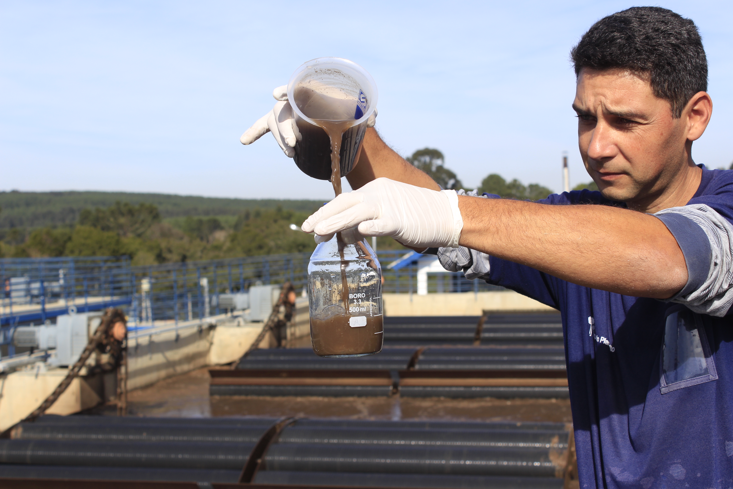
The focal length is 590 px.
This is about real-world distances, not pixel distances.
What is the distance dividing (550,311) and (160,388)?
10.6 metres

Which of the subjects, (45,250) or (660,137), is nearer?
(660,137)

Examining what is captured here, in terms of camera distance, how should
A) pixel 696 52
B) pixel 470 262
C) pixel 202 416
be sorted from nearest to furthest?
pixel 696 52, pixel 470 262, pixel 202 416

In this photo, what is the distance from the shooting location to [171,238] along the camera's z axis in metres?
67.6

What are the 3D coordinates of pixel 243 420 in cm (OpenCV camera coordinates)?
(-119, 171, 569)

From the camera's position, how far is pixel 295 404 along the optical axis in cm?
928

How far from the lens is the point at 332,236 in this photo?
159 cm

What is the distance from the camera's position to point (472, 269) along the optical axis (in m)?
2.26

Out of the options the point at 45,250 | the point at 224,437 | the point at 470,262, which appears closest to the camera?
the point at 470,262

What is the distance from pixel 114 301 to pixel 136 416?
15702 millimetres

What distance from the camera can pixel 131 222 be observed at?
258ft

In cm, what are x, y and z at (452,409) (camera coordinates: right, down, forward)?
(128, 247, 876)

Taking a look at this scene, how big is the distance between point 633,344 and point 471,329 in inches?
427

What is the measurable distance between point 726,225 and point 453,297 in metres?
16.5

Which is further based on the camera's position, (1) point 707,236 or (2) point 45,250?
(2) point 45,250

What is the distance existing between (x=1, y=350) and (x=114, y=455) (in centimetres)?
1153

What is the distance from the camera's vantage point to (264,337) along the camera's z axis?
12.7 m

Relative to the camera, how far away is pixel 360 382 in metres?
9.45

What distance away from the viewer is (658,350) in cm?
182

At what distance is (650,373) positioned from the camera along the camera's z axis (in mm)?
1830

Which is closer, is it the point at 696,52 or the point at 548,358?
the point at 696,52

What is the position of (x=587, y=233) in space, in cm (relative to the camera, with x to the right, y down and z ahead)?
(50, -2, 134)

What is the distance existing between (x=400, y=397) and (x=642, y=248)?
8326 mm
